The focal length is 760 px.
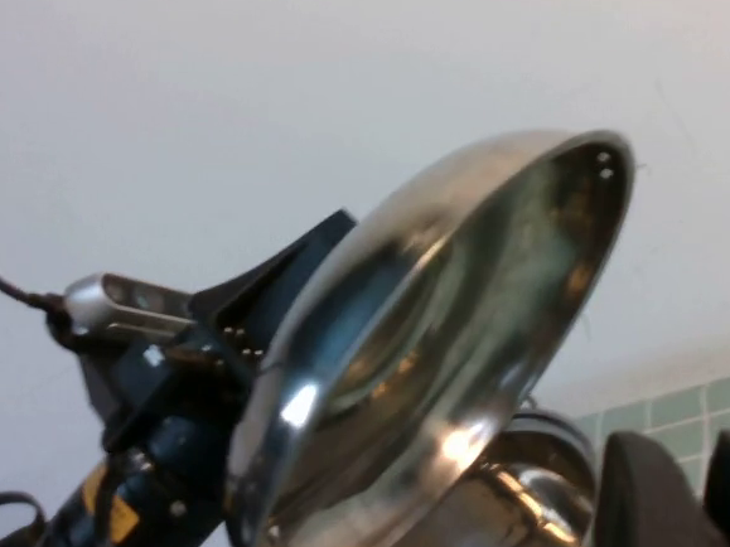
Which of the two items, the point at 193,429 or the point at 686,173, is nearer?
the point at 193,429

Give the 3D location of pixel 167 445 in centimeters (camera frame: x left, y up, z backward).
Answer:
(7.8, -6.8, -30.3)

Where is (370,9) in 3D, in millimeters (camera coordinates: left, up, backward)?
(-4, 195, -569)

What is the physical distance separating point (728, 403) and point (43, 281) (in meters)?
0.673

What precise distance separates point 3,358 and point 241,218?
0.416 meters

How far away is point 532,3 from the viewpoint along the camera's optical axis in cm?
53.1

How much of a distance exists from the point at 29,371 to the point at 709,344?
74.4 centimetres

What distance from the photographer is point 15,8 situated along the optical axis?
0.665 metres

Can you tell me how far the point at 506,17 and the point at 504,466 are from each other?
1.029ft

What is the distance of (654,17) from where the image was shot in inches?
20.19

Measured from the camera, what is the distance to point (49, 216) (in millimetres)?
777

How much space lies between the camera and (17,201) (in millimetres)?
779

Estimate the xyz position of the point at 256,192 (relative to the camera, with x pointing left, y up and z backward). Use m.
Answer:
(0.097, 0.073, -0.685)

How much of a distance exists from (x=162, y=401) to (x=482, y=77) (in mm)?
375

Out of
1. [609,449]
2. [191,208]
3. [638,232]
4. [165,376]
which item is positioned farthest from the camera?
[191,208]

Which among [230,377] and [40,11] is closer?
[230,377]

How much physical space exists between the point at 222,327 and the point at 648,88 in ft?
1.238

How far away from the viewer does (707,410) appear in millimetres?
610

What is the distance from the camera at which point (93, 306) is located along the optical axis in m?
0.304

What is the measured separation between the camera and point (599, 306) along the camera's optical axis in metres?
0.637

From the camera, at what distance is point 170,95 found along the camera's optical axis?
661 millimetres

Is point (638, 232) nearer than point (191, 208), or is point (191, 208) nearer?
point (638, 232)

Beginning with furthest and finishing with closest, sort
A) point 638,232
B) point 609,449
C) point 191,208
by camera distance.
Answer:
point 191,208
point 638,232
point 609,449
